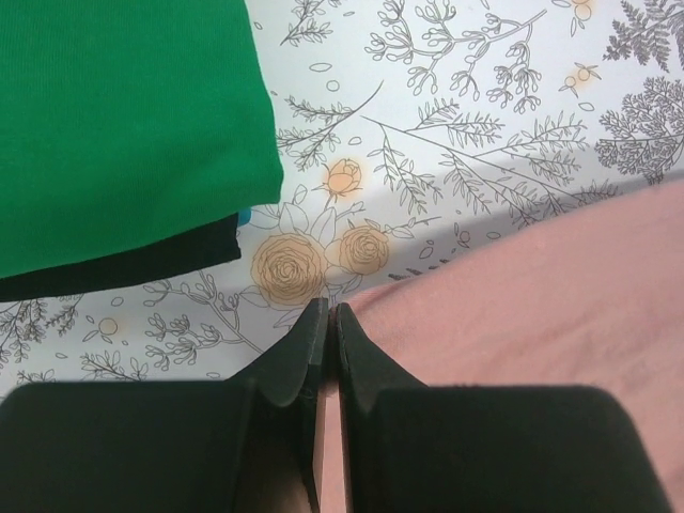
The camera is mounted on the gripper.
Q: depth check: pixel (354, 104) beyond pixel (157, 156)? True or false?
A: True.
Q: depth check: pixel (277, 45) beyond pixel (184, 157)? True or false?
A: True.
Q: How far from pixel (157, 156) is pixel (519, 170), in centimetres? No need to be exact. Digits only.
A: 19
